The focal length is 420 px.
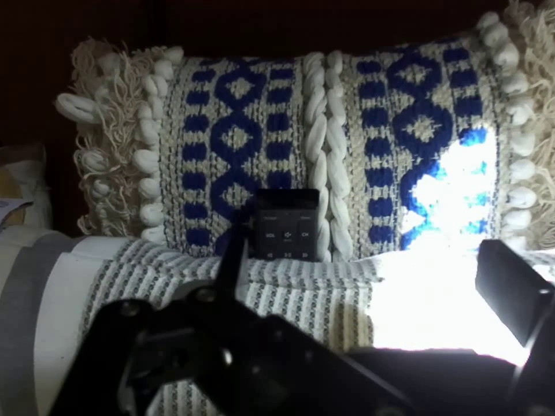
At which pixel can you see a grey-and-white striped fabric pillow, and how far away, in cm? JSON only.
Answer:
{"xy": [306, 301], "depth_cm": 21.8}

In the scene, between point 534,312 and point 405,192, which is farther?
point 405,192

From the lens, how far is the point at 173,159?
1.068 feet

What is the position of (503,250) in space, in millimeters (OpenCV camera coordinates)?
(77, 14, 144)

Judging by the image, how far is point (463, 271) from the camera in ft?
0.747

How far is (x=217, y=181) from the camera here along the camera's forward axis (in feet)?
1.064

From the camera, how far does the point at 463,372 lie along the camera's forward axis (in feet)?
0.294

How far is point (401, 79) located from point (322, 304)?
184mm

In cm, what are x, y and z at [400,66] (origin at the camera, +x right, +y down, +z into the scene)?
(9.1, -10.5, 31.5)

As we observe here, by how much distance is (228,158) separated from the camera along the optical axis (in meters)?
0.324

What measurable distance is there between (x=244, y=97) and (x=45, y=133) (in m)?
0.255

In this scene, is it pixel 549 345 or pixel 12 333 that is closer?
pixel 549 345

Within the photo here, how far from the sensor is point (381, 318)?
21.0 centimetres

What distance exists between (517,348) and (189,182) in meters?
0.237

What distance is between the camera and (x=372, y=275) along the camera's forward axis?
0.234 m

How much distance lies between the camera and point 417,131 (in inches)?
11.98

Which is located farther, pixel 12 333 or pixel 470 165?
pixel 470 165

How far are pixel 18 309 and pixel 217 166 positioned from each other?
0.525 ft
